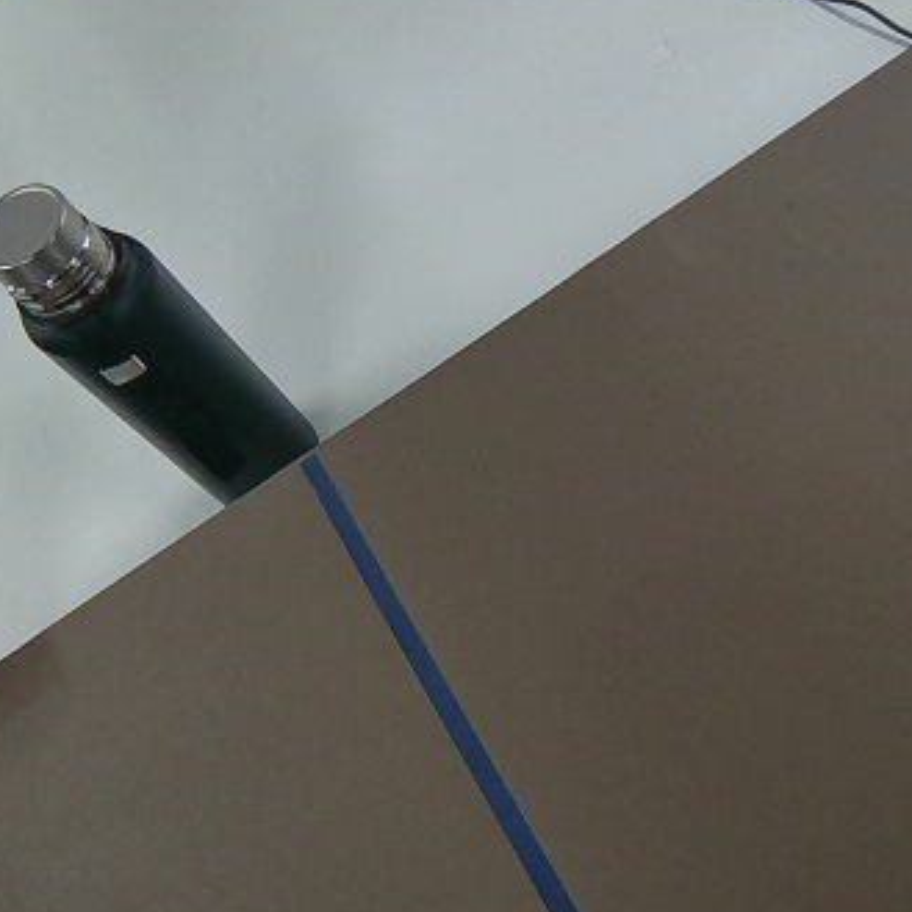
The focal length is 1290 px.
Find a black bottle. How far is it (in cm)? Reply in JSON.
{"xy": [162, 372], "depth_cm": 63.7}
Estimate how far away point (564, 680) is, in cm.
55.5
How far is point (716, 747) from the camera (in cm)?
52.5
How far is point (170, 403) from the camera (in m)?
0.655
